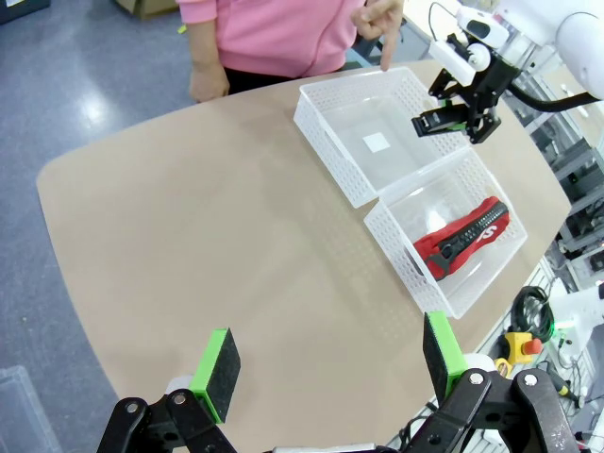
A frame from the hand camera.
Measure how far the spot at (307, 174) and the spot at (510, 373) are from each other. Use centimeters. No need to be exact.
=> 66 centimeters
In this picture, how far from the camera is the spot at (307, 174) (centimeters)? No need to be exact.
=> 54 centimeters
Looking at this photo, what's the depth of the spot at (31, 302) (centimeters)? No need to be exact.
=> 103 centimeters
Would you say the spot at (62, 427) or the spot at (569, 356) is farther from the camera?
=> The spot at (62, 427)
